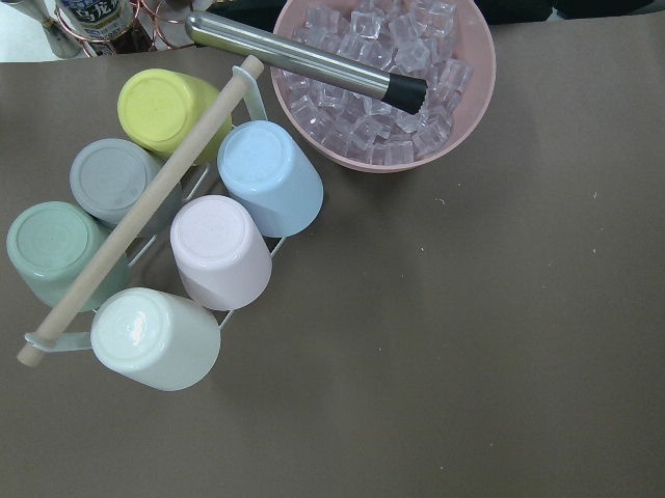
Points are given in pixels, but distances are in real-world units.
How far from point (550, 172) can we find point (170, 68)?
1.374ft

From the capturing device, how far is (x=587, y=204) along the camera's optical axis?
0.512 m

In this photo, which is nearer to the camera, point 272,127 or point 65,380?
point 272,127

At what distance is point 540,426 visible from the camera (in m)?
0.480

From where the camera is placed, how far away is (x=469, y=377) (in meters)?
0.483

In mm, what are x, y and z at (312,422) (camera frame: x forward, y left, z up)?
(471, 20, -167)

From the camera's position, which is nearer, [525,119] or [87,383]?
[87,383]

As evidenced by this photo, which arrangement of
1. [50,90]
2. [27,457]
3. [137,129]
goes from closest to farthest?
[137,129]
[27,457]
[50,90]

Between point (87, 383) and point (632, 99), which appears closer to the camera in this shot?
point (87, 383)

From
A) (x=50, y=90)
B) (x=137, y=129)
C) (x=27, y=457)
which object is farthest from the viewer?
(x=50, y=90)

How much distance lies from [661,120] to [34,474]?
0.738m

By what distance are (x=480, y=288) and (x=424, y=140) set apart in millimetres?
163

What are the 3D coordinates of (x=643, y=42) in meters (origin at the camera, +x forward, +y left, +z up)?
(0.540, -0.350, 0.237)

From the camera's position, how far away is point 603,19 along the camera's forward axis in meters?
0.542

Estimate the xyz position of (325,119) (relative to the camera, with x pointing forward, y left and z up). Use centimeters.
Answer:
(45.4, 0.7, 12.4)

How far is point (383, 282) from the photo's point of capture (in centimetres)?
49.2

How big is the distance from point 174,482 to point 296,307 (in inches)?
7.93

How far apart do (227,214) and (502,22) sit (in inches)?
16.26

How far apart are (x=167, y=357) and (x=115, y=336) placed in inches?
1.40

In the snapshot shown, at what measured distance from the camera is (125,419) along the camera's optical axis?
46.3 cm

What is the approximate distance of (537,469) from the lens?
474 mm

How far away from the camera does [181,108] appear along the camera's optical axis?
0.340 metres

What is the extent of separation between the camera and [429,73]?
46.7cm
